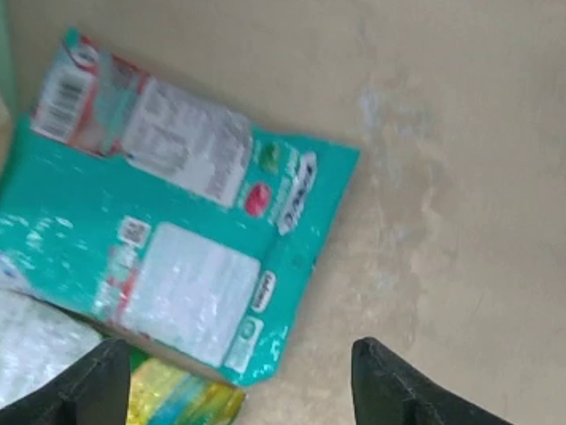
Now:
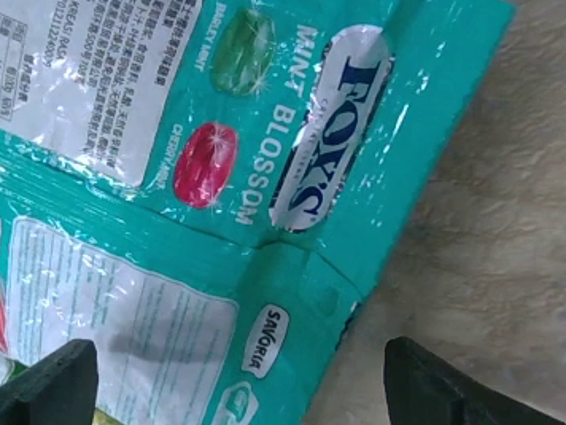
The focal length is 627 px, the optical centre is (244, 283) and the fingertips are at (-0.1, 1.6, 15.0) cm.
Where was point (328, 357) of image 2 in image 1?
[302, 286]
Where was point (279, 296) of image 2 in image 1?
[273, 264]
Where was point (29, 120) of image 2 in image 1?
[182, 177]
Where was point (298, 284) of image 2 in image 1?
[282, 256]
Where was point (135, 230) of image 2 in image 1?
[223, 227]
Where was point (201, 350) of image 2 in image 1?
[241, 292]
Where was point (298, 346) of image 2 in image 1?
[282, 287]
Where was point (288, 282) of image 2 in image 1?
[278, 256]
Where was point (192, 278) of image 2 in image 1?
[247, 249]
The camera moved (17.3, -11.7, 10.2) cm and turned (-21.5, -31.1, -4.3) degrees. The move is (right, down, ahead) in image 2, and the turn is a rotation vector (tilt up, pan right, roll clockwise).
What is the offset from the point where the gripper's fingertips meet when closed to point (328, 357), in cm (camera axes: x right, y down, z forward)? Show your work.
Same point in image 1: (302, 286)
Lens distortion: small
With the camera's turn undone = (302, 286) rotated by (21.5, 31.1, 4.3) degrees = (745, 24)
Disparity in x = 745 − 328 = 417 px
Pixels from centre = 745 − 244 = 501 px
Depth = (focal length × move right − pixels from centre × move ahead) ÷ disparity = (627 × 17.3 − 501 × 10.2) ÷ 417 = (10847.1 − 5110.2) ÷ 417 = 5736.9 ÷ 417 = 13.8 cm
Right of the camera = (x − centre x) × depth ÷ focal length = (328 − 244) × 13.8 ÷ 627 = 1.8 cm
Down from the camera = (y − centre y) × depth ÷ focal length = (357 − 283) × 13.8 ÷ 627 = 1.6 cm
Offset = (right, down, depth) − fingertips = (1.8, 1.6, 13.8) − (-0.1, 1.6, 15.0) = (1.9, 0.0, -1.2) cm
If I closed now, would that point be between the fingertips? maybe
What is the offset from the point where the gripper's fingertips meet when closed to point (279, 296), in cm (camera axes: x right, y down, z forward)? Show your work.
Same point in image 1: (273, 264)
Lens distortion: small
With the camera's turn undone = (273, 264) rotated by (21.5, 31.1, 4.3) degrees = (705, -6)
Disparity in x = 705 − 279 = 426 px
Pixels from centre = 705 − 244 = 461 px
Depth = (focal length × move right − pixels from centre × move ahead) ÷ disparity = (627 × 17.3 − 461 × 10.2) ÷ 426 = (10847.1 − 4702.2) ÷ 426 = 6144.9 ÷ 426 = 14.4 cm
Right of the camera = (x − centre x) × depth ÷ focal length = (279 − 244) × 14.4 ÷ 627 = 0.8 cm
Down from the camera = (y − centre y) × depth ÷ focal length = (296 − 283) × 14.4 ÷ 627 = 0.3 cm
Offset = (right, down, depth) − fingertips = (0.8, 0.3, 14.4) − (-0.1, 1.6, 15.0) = (0.9, -1.3, -0.6) cm
If I closed now, would that point be between the fingertips? maybe
